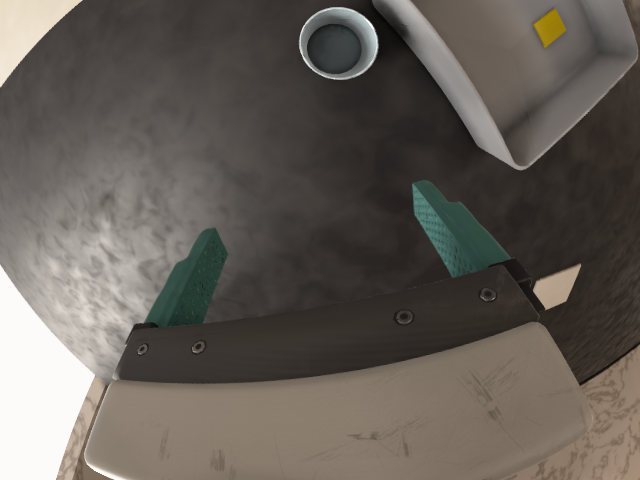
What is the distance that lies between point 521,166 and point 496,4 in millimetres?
169

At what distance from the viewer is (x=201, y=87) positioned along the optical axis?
22.2cm

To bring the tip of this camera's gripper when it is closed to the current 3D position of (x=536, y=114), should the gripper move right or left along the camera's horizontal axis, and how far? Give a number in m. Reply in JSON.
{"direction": "right", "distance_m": 0.235}

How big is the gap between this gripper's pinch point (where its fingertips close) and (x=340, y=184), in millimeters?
141

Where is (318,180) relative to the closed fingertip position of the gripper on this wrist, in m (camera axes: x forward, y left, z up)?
(0.128, -0.002, 0.049)

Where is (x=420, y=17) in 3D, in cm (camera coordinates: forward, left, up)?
(14.0, -6.8, 15.1)

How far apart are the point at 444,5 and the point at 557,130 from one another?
15.7cm

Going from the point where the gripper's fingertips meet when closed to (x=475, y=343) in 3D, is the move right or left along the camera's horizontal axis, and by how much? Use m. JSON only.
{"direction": "right", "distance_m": 0.034}

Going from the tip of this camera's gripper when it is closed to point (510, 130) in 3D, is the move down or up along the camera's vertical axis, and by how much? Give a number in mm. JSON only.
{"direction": "up", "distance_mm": 106}

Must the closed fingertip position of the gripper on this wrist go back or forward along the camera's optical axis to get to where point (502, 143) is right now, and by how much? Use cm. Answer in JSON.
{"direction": "forward", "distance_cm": 3.7}

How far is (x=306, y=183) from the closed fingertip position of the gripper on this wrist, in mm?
138

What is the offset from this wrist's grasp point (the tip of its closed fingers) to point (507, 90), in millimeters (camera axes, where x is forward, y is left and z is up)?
(66, -198, 144)

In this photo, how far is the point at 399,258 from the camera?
33.7 centimetres

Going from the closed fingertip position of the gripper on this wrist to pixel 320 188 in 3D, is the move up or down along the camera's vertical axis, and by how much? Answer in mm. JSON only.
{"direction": "up", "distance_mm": 42}

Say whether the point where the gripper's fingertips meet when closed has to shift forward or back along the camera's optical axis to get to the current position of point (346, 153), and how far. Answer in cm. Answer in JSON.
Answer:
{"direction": "forward", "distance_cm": 11.3}

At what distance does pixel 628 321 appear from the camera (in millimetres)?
552

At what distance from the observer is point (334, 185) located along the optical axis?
0.930ft

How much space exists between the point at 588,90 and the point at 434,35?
0.204 metres

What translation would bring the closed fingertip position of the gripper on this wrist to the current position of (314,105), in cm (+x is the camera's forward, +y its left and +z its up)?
(8.6, 0.2, 11.2)

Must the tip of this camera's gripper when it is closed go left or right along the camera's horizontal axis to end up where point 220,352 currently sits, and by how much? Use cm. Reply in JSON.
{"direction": "left", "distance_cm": 2.1}
